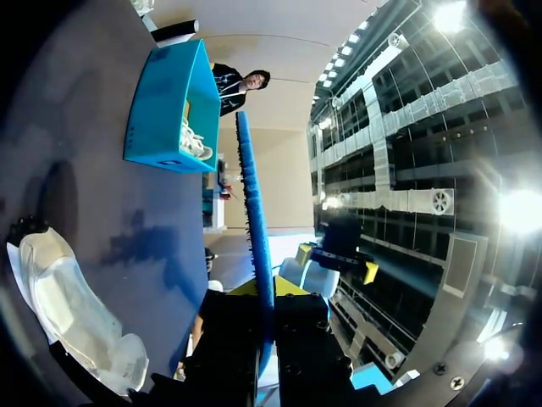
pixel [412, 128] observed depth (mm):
3094
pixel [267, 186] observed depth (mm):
2430
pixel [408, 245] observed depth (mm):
3545
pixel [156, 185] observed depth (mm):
429
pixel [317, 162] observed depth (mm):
6987
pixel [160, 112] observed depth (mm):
267
